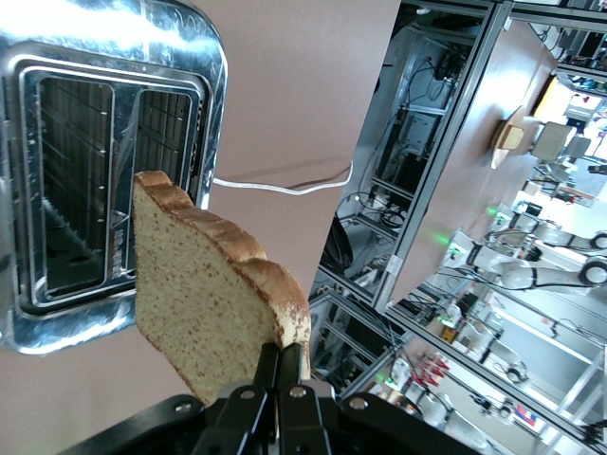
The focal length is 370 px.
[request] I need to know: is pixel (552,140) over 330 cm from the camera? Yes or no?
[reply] no
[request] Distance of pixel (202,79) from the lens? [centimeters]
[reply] Looks like 24.7 cm.
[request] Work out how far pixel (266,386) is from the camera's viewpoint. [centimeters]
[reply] 12.5 cm, roughly.
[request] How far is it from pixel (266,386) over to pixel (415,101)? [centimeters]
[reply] roughly 233.3 cm
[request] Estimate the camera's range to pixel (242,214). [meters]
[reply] Depth: 0.611 m.
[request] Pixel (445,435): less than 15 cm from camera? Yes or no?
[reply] yes
